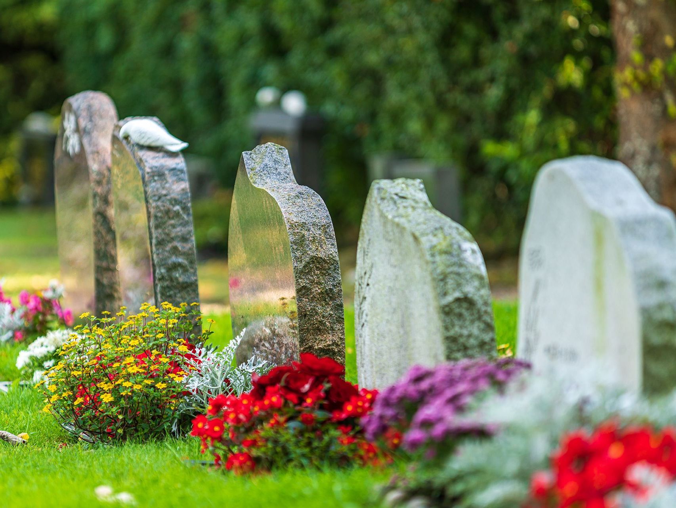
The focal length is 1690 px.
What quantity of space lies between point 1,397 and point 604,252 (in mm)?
5669

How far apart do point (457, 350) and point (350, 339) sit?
6.32 m

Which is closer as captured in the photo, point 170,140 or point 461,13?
point 170,140

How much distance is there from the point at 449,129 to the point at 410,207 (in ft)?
46.9

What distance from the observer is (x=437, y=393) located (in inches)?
223

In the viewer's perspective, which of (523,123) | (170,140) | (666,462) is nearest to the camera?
(666,462)

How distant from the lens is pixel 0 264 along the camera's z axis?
89.7ft

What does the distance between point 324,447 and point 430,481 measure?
3.56 ft

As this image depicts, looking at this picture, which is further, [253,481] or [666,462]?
[253,481]

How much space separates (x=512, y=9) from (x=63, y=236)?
7.25 metres

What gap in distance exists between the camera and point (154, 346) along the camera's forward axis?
9.09 metres

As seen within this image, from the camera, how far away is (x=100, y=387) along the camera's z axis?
28.0ft

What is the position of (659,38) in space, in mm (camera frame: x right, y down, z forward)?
(2747, -1841, 14477)

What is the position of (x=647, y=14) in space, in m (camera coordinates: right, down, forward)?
(2.64, -2.04, 14.44)

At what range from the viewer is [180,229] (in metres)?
10.0

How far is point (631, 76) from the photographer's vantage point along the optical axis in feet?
47.4

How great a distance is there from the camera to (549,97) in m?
18.5

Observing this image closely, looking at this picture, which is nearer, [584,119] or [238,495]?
[238,495]

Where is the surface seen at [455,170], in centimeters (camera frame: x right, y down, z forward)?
(132, -94, 1897)

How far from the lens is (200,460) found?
7262 millimetres

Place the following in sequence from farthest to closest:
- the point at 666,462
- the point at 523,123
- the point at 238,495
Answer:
the point at 523,123
the point at 238,495
the point at 666,462

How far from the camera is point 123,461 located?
7.53 meters

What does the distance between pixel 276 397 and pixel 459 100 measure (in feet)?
47.1
